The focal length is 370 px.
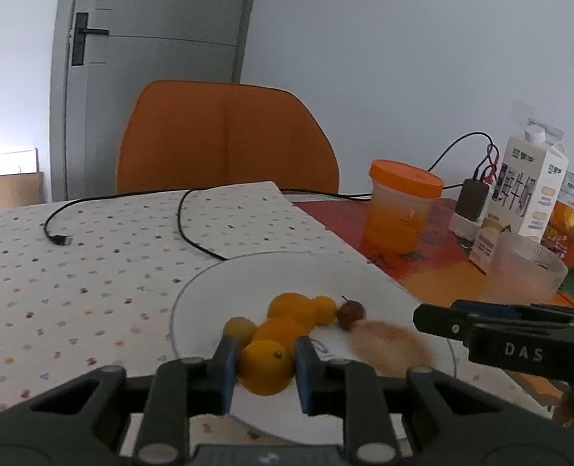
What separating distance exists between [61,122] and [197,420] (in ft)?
5.112

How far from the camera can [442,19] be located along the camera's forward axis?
81.2 cm

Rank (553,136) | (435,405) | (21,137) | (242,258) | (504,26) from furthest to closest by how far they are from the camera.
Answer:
1. (21,137)
2. (504,26)
3. (553,136)
4. (242,258)
5. (435,405)

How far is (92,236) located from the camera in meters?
0.377

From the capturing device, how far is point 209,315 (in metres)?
0.265

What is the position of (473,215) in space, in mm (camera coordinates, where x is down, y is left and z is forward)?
(-34, -330, 602)

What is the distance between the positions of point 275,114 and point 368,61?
18.39 inches

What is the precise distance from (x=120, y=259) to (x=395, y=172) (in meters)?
0.337

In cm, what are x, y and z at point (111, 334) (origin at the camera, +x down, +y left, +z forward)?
(7.6, 13.3, 25.4)

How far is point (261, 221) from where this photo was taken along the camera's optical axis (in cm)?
49.1

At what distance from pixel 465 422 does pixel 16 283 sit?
35.7 cm

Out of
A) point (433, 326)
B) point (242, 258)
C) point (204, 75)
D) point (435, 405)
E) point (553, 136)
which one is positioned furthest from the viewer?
point (204, 75)

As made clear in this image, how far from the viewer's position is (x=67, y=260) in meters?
0.326

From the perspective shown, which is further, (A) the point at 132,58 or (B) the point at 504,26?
(A) the point at 132,58

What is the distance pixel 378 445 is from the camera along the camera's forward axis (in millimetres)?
60

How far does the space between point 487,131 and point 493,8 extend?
32.3cm

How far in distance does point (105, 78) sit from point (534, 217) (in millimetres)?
1579

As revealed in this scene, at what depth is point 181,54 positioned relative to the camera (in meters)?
1.503

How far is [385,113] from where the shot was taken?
3.413ft

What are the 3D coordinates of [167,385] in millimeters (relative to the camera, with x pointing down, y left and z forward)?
(37, 29, 82)

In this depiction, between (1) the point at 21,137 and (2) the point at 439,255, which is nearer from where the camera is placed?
(2) the point at 439,255

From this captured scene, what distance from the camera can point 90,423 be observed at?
0.060 m

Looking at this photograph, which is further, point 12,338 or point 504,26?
point 504,26
